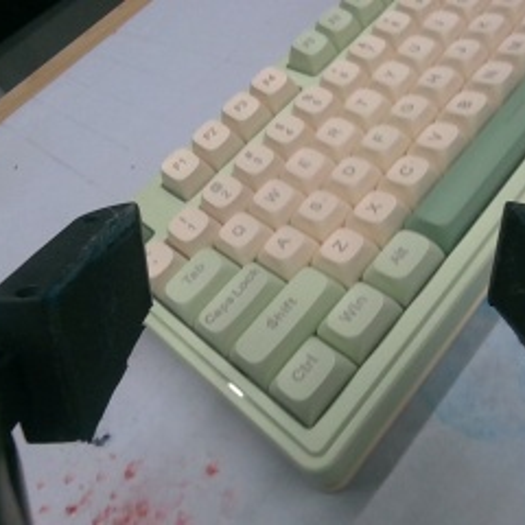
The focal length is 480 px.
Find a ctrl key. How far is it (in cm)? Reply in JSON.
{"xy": [313, 377], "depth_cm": 13.7}
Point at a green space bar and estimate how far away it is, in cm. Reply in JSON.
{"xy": [464, 191], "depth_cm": 15.8}
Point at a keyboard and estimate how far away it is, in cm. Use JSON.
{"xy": [429, 112], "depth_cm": 18.4}
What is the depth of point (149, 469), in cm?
16.7
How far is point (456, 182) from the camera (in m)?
0.161
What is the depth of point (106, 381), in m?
0.085
